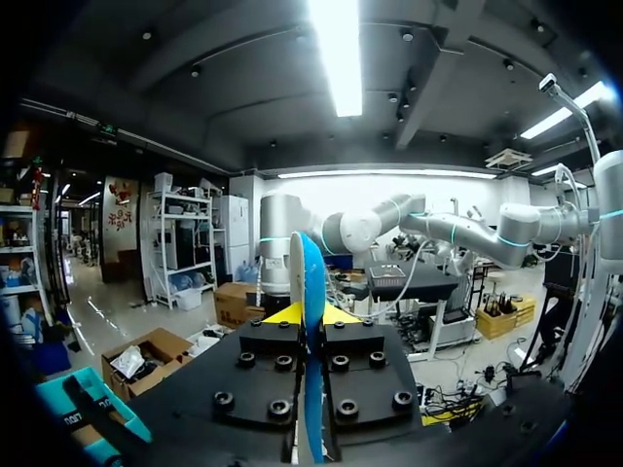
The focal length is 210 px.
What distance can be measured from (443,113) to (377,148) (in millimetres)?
1805

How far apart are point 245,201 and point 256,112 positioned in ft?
6.989

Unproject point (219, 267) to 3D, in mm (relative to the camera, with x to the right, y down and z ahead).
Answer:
(-1893, 788, 3798)

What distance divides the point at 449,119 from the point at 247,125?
4.191 m

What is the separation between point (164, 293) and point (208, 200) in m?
1.835

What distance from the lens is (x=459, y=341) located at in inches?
53.54

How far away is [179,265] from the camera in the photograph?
269.8 centimetres

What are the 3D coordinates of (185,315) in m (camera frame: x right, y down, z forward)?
(-1.814, 1.245, 2.313)

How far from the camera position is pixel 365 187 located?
484.9 centimetres

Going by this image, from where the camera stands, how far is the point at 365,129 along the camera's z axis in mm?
3999

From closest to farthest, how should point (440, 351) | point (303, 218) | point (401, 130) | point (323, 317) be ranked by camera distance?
point (323, 317)
point (303, 218)
point (440, 351)
point (401, 130)

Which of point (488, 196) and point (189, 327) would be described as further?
point (488, 196)

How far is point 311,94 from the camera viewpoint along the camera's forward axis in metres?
2.863

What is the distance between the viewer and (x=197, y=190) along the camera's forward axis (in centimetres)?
322.5

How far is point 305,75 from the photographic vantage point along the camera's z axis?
237.1 cm

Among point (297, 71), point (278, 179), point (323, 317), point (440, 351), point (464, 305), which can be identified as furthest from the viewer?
point (278, 179)

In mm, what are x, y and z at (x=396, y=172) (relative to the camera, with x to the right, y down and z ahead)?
(2067, -1377, 4689)

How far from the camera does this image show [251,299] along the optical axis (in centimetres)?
164.6

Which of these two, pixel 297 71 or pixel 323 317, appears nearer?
pixel 323 317

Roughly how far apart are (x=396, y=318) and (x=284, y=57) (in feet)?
11.617

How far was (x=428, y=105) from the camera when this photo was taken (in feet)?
7.605

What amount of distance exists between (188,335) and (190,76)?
3441mm
